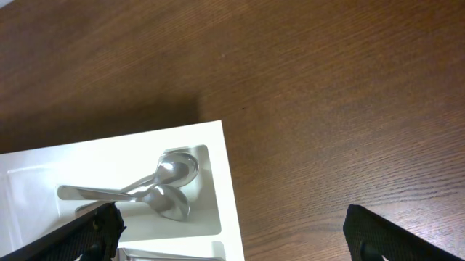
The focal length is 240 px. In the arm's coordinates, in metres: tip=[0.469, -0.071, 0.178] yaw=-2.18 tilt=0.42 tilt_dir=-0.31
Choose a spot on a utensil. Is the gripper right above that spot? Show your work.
Utensil: at (176, 171)
Where the gripper would land: (251, 155)
Gap right in the image ≈ -0.085 m
Gap up in the image ≈ -0.018 m
Image right, in the arm's axes = (cos(yaw), sin(yaw)) = (cos(-2.18), sin(-2.18)) = (-0.572, -0.820)
Image up, in the arm's axes = (-sin(yaw), cos(yaw)) = (0.820, -0.572)
Move = gap right · image right + gap up · image up = -0.085 · (-0.572, -0.820) + (-0.018) · (0.820, -0.572) = (0.034, 0.080) m
New position = tip + move = (0.469, -0.071) + (0.034, 0.080) = (0.503, 0.009) m
Distance to move = √(0.034² + 0.080²) = 0.087 m
Lined up (within 0.02 m)? 0.087 ≥ 0.02, so no
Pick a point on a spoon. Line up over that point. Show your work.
Spoon: at (163, 196)
Where the gripper would land: (251, 155)
Gap right in the image ≈ -0.102 m
Gap up in the image ≈ -0.049 m
Image right, in the arm's axes = (cos(yaw), sin(yaw)) = (cos(-2.18), sin(-2.18)) = (-0.572, -0.820)
Image up, in the arm's axes = (-sin(yaw), cos(yaw)) = (0.820, -0.572)
Move = gap right · image right + gap up · image up = -0.102 · (-0.572, -0.820) + (-0.049) · (0.820, -0.572) = (0.018, 0.112) m
New position = tip + move = (0.469, -0.071) + (0.018, 0.112) = (0.487, 0.041) m
Distance to move = √(0.018² + 0.112²) = 0.113 m
Lined up before moving (within 0.02 m)? 0.113 ≥ 0.02, so no
